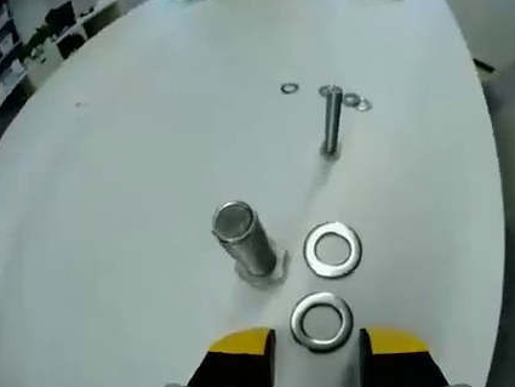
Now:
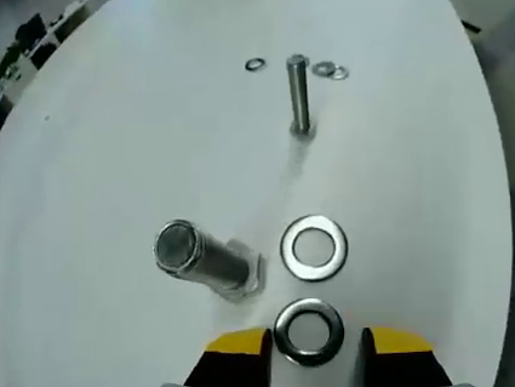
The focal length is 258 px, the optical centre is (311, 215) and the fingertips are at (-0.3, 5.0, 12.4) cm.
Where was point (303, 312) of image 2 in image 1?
[318, 304]
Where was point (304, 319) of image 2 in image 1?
[318, 311]
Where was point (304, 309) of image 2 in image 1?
[319, 302]
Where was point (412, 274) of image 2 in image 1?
[415, 280]
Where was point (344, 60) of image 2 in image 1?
[369, 92]
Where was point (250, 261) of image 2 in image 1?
[277, 254]
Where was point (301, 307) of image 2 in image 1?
[317, 300]
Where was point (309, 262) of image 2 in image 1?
[327, 261]
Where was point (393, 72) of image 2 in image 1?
[410, 107]
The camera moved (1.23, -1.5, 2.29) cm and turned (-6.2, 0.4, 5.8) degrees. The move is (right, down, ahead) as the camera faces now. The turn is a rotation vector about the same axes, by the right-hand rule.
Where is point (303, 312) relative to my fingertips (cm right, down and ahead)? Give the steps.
In image 1: (318, 304)
Lens distortion: small
Corrected for the turn = (318, 304) rotated by (6.2, -0.4, -5.8) degrees = (323, 273)
Parallax in y = 273 − 312 = -39 px
Pixels from centre = 273 − 215 = 58 px
Depth = (focal length × move down − pixels from centre × move ahead) / parallax = (258 × (-1.5) − 58 × 2.29) / (-39) = (-387 − 132.82) / (-39) = -519.82 / (-39) = 13.3 cm
Right of the camera ≈ -0.4 cm
Down from the camera ≈ 5.2 cm
From the fingertips = (right, down, depth) − fingertips = (-0.4, 5.2, 13.3) − (-0.3, 5.0, 12.4) = (-0.1, 0.2, 0.9) cm
If I closed now, would that point be between the fingertips? maybe
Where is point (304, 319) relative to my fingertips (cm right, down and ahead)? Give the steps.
In image 1: (318, 311)
Lens distortion: small
Corrected for the turn = (318, 311) rotated by (6.2, -0.4, -5.8) degrees = (324, 279)
Parallax in y = 279 − 319 = -40 px
Pixels from centre = 279 − 215 = 64 px
Depth = (focal length × move down − pixels from centre × move ahead) / parallax = (258 × (-1.5) − 64 × 2.29) / (-40) = (-387 − 146.56) / (-40) = -533.56 / (-40) = 13.3 cm
Right of the camera ≈ -0.4 cm
Down from the camera ≈ 5.7 cm
From the fingertips = (right, down, depth) − fingertips = (-0.4, 5.7, 13.3) − (-0.3, 5.0, 12.4) = (-0.1, 0.7, 0.9) cm
If I closed now, would that point be between the fingertips? maybe
